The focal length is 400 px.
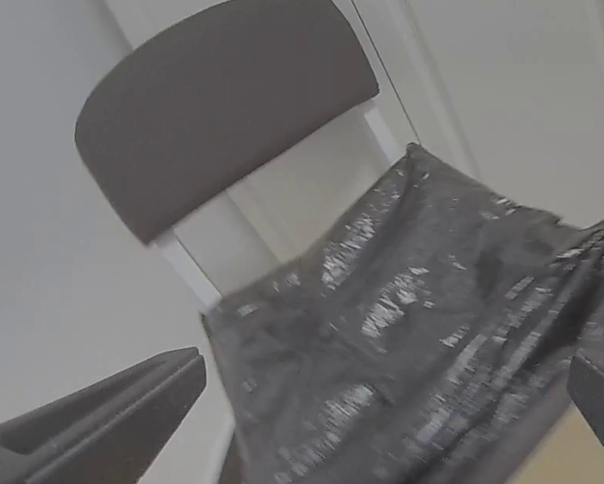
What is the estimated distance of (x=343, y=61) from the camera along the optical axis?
0.505 m

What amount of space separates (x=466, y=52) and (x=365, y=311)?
0.403 m

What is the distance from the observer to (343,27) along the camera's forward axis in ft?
1.619

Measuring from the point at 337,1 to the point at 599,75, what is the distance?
42.2 centimetres

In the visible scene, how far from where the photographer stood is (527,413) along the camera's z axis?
10.54 inches

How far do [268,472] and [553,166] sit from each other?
61.4 centimetres

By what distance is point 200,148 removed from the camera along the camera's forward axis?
1.565ft

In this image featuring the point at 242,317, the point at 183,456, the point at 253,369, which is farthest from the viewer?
the point at 183,456

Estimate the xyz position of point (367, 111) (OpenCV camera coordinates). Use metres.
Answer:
(0.093, -0.190, 0.563)

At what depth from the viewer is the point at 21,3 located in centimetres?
56.4

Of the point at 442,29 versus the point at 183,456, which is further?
the point at 183,456

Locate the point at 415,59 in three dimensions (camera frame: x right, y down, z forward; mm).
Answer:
(165, -270, 541)

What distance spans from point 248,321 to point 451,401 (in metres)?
0.288

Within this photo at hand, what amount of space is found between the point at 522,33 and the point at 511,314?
1.450ft

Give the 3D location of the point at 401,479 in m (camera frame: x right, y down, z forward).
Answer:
(0.060, 0.162, 0.252)

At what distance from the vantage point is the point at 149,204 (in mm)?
478

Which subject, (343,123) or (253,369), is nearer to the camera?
(253,369)

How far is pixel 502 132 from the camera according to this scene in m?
0.580

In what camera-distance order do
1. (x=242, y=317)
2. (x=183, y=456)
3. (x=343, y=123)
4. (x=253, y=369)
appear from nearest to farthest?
(x=253, y=369), (x=242, y=317), (x=343, y=123), (x=183, y=456)

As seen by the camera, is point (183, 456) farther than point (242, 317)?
Yes

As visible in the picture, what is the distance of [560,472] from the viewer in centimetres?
54.8

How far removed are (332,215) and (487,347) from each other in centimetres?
54.4

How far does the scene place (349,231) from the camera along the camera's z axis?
1.693 feet
